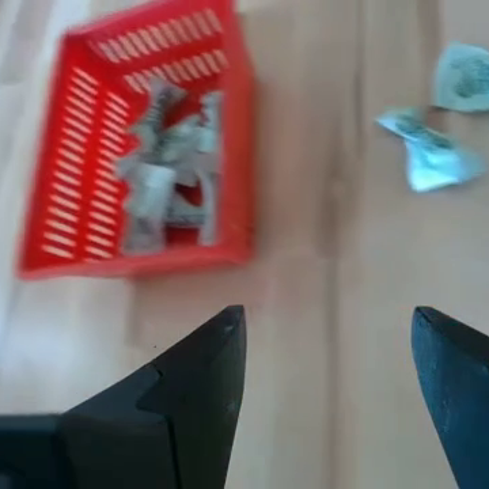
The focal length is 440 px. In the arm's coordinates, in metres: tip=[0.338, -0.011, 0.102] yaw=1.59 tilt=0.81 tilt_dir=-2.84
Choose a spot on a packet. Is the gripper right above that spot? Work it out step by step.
Packet: pixel (481, 86)
Going straight down, the gripper lands at: (377, 377)
Error right in the image ≈ 0.064 m
Error up in the image ≈ 0.132 m
Image right, in the arm's axes = (cos(yaw), sin(yaw)) = (cos(1.59), sin(1.59)) = (-0.019, 1.000)
Image up, in the arm's axes = (-sin(yaw), cos(yaw)) = (-1.000, -0.019)
Move = error right × image right + error up × image up = 0.064 × (-0.019, 1.000) + 0.132 × (-1.000, -0.019) = (-0.133, 0.061) m
Target = tip + move = (0.338, -0.011) + (-0.133, 0.061) = (0.205, 0.050) m
Length of the move = √((-0.133)² + 0.061²) = 0.146 m
Lined up (within 0.02 m)? 0.146 ≥ 0.02, so no
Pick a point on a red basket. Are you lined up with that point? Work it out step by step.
Red basket: pixel (170, 40)
Going straight down, the gripper lands at: (377, 377)
Error right in the image ≈ -0.098 m
Error up in the image ≈ 0.188 m
Image right, in the arm's axes = (cos(yaw), sin(yaw)) = (cos(1.59), sin(1.59)) = (-0.019, 1.000)
Image up, in the arm's axes = (-sin(yaw), cos(yaw)) = (-1.000, -0.019)
Move = error right × image right + error up × image up = -0.098 × (-0.019, 1.000) + 0.188 × (-1.000, -0.019) = (-0.186, -0.102) m
Target = tip + move = (0.338, -0.011) + (-0.186, -0.102) = (0.152, -0.113) m
Length of the move = √((-0.186)² + (-0.102)²) = 0.212 m
Lined up (within 0.02 m)? 0.212 ≥ 0.02, so no
